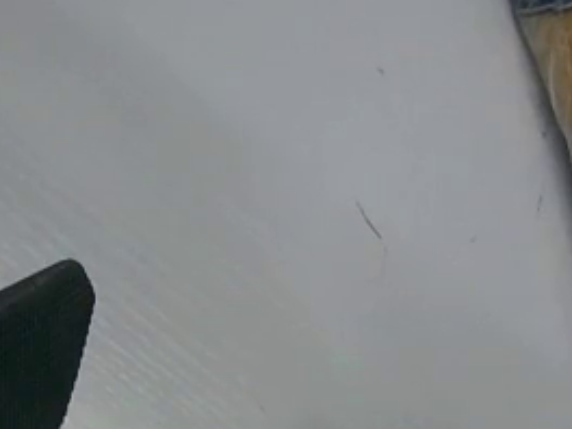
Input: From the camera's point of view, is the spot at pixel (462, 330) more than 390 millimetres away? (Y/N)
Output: N
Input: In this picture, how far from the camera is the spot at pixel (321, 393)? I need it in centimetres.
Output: 24.3 centimetres
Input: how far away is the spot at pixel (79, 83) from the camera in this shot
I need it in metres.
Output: 0.257 metres
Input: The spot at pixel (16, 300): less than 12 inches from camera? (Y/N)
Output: Y
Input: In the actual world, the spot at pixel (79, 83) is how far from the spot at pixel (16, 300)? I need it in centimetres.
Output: 14.4 centimetres
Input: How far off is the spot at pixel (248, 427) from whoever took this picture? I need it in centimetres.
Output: 23.3 centimetres
